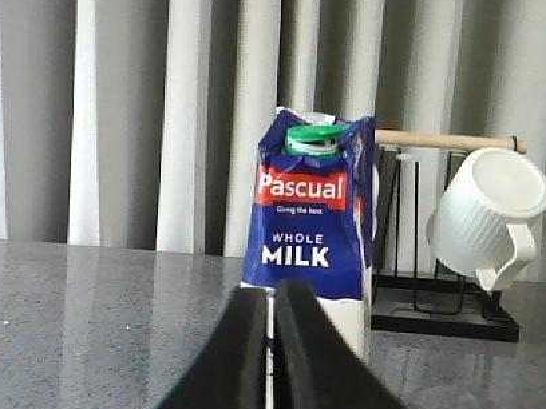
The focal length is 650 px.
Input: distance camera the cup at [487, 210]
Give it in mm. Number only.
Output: 549
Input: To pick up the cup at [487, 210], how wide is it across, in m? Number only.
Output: 0.086
